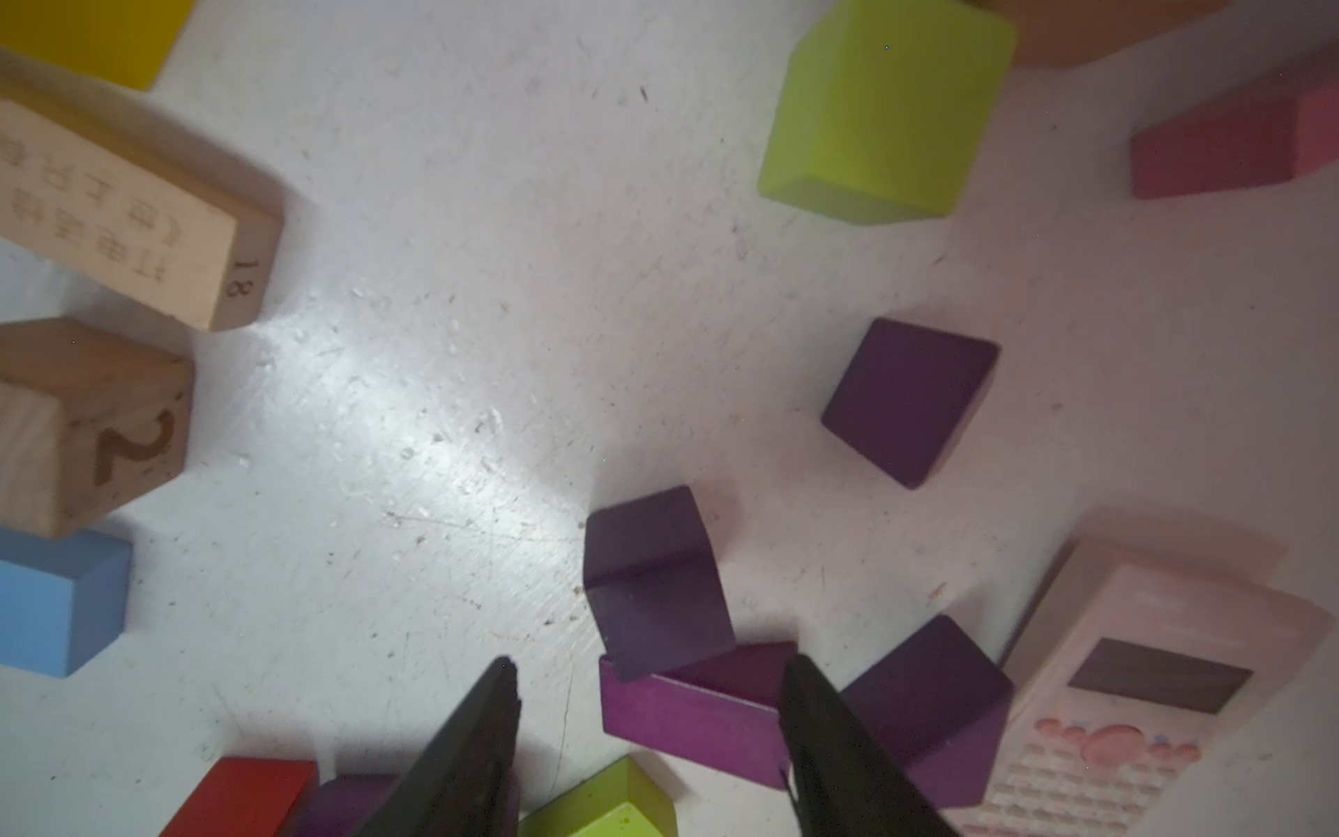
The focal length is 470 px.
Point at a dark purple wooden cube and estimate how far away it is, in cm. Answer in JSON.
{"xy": [651, 579], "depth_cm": 10.6}
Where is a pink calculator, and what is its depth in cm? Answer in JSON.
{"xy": [1158, 675], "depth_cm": 14.8}
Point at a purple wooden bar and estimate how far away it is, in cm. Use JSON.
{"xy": [689, 717], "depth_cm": 14.1}
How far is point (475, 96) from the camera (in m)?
0.101
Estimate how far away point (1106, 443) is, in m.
0.140
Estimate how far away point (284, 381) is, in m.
0.117
